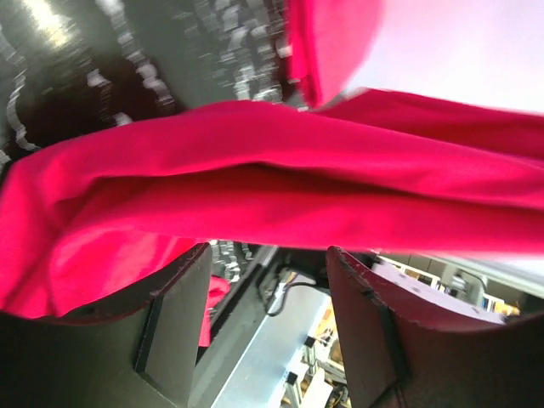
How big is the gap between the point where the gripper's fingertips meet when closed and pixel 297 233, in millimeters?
32

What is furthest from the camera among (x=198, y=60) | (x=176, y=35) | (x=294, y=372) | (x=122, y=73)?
(x=294, y=372)

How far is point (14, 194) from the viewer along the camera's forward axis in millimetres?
180

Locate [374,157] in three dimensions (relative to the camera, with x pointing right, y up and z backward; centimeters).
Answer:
(5.0, 2.5, -16.5)

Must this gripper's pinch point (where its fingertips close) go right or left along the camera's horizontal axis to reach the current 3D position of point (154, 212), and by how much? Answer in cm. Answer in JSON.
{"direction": "left", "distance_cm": 6.2}

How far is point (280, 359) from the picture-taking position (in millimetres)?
750

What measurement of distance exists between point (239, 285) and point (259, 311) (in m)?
0.110

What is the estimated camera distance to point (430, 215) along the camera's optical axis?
17.7 cm

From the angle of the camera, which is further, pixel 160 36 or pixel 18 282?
pixel 160 36

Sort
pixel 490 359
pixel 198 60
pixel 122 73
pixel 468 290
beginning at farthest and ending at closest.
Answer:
pixel 468 290 → pixel 198 60 → pixel 122 73 → pixel 490 359

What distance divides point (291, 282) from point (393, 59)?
0.437m

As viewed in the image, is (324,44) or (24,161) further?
(324,44)

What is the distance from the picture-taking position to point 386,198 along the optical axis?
0.178m

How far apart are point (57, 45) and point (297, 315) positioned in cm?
69.8

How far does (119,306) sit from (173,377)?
32mm

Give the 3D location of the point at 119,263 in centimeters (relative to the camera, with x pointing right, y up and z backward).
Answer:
(-10.6, -3.9, -22.8)

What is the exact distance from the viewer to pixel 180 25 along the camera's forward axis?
0.825 ft

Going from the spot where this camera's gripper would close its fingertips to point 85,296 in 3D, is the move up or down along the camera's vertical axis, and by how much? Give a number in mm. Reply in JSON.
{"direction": "down", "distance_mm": 39}

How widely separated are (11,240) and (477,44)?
2.042 ft

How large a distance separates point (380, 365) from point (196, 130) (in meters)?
0.140

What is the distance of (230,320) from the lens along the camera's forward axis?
476 mm

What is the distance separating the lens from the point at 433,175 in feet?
0.555

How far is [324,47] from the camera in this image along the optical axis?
394 mm

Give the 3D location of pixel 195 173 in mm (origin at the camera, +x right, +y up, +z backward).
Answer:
(-44, 19, -187)

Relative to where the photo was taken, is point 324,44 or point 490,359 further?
point 324,44

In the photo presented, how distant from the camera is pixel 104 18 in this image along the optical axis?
201 millimetres

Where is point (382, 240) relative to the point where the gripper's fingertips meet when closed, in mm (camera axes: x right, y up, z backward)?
(61, 1, -28)
